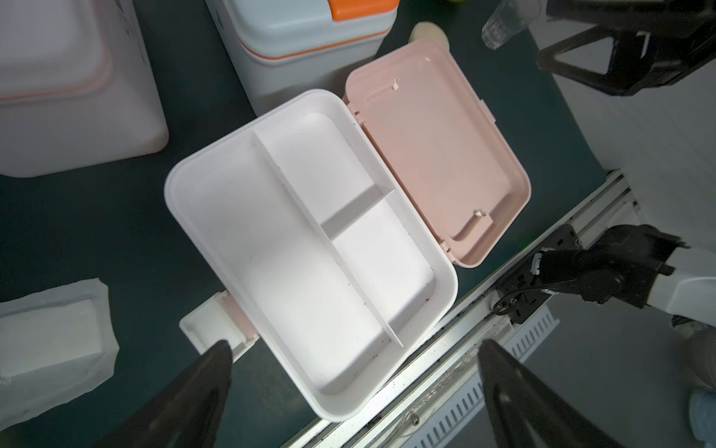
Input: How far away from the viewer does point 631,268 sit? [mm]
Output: 293 millimetres
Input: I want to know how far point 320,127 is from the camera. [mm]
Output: 228 millimetres
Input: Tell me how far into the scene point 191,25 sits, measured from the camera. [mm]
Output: 315 millimetres
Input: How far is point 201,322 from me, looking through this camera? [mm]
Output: 178 millimetres
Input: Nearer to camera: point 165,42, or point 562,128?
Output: Point 165,42
